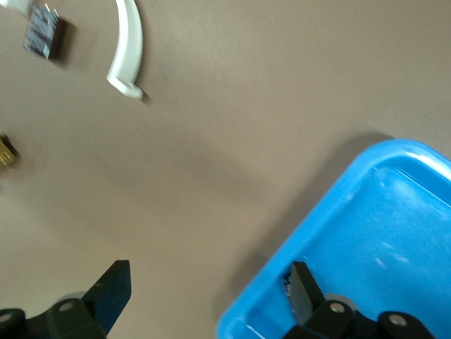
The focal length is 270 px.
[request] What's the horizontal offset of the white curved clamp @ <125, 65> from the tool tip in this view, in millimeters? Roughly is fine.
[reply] 89 left
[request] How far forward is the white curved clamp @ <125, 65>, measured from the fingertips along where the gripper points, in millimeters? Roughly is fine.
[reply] 114
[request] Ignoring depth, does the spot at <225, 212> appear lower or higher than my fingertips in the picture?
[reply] higher
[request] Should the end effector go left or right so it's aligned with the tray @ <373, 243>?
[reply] right
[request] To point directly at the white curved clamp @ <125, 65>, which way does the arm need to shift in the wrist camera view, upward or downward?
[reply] up
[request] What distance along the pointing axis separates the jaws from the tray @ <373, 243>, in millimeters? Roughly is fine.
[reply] 80
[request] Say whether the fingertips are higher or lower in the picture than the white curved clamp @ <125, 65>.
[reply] lower
